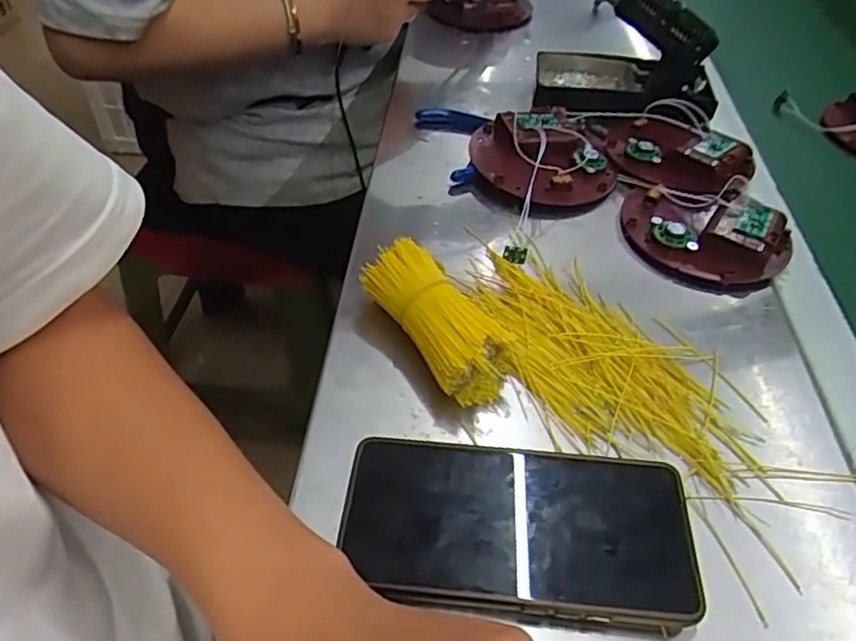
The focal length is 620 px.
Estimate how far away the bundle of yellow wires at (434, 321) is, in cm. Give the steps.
Edge pixels: (365, 264), (497, 399)
Physical size ≈ 11.3 cm
Apparent size = √((497 − 365)² + (399 − 264)²) = 189 px
Depth = focal length × physical size ÷ apparent size = 620 × 11.3 ÷ 189 = 37.1 cm
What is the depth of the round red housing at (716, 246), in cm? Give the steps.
Edge pixels: (621, 231), (792, 246)
Physical size ≈ 12.3 cm
Apparent size = √((792 − 621)² + (246 − 231)²) = 172 px
Depth = focal length × physical size ÷ apparent size = 620 × 12.3 ÷ 172 = 44.3 cm
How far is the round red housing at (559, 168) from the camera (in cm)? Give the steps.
Edge pixels: (469, 159), (608, 159)
Physical size ≈ 11.3 cm
Apparent size = 608 − 469 = 139 px
Depth = focal length × physical size ÷ apparent size = 620 × 11.3 ÷ 139 = 50.4 cm
